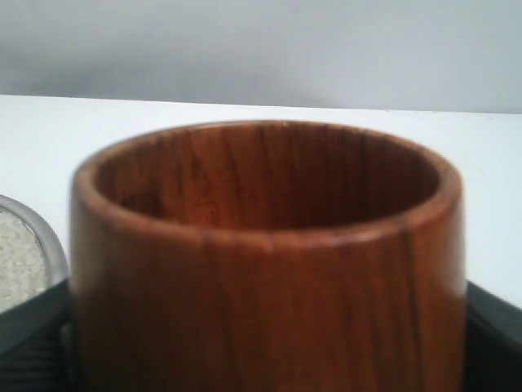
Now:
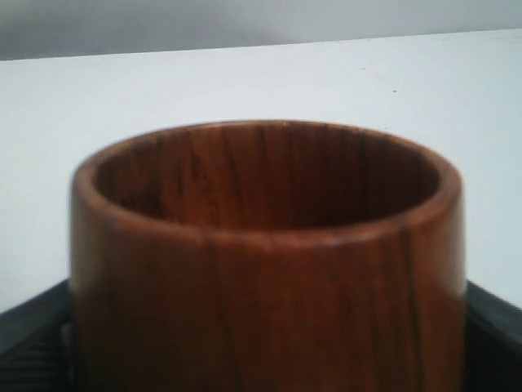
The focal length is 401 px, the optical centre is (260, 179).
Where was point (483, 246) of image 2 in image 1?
hidden
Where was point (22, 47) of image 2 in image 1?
[92, 88]
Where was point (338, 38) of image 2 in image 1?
[382, 108]
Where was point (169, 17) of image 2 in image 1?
[228, 75]
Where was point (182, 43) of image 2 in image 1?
[236, 98]
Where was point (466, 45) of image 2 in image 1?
[507, 127]
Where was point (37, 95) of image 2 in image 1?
[106, 135]
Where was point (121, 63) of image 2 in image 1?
[182, 113]
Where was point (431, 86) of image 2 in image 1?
[471, 164]
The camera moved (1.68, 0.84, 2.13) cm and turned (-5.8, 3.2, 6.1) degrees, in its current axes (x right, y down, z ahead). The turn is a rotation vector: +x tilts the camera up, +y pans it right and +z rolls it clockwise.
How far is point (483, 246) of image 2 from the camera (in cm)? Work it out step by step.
Same point in image 1: hidden, so can't triangulate
Depth ≈ 19.6 cm
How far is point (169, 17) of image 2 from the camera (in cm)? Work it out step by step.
Same point in image 1: (228, 75)
Lens distortion: small
Corrected for the turn = (228, 75) rotated by (5.8, -3.2, -6.1) degrees = (190, 35)
Disparity in x = 190 − 169 = 21 px
Pixels from centre = 190 − 260 = -70 px
Depth = (focal length × move right − pixels from centre × move ahead) ÷ disparity = (401 × 1.68 − (-70) × 2.13) ÷ 21 = (673.68 − (-149.1)) ÷ 21 = 822.78 ÷ 21 = 39.2 cm
